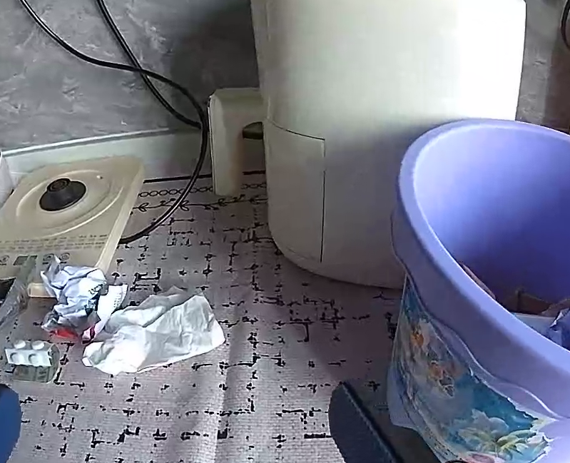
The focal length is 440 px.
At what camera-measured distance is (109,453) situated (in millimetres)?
248

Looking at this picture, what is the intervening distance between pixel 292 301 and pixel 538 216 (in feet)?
0.679

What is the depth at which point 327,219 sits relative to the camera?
327 millimetres

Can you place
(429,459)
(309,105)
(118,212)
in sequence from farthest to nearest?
(118,212)
(309,105)
(429,459)

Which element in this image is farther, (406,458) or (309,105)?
(309,105)

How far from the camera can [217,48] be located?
0.453 meters

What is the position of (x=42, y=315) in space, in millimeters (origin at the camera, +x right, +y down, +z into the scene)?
(-214, 75, 342)

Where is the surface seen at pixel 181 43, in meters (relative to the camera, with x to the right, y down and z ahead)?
(-0.104, -0.210, 0.446)

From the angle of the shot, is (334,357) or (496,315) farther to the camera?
(334,357)

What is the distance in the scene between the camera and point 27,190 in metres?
0.464

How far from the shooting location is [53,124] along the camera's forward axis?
1.607 feet

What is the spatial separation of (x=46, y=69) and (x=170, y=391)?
0.403 metres

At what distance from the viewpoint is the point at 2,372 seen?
0.959 ft

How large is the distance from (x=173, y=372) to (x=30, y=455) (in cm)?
12.4

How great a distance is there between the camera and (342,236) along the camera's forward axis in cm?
33.1

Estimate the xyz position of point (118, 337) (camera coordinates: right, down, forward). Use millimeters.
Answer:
(-120, 78, 297)

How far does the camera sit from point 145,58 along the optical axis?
45.3 cm

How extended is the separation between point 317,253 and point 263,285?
57 mm

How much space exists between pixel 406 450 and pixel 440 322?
80mm

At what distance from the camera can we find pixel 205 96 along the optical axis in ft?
1.600

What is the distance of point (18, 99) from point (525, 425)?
1.934ft

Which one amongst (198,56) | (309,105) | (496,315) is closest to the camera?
(496,315)

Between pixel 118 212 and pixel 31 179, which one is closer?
pixel 118 212
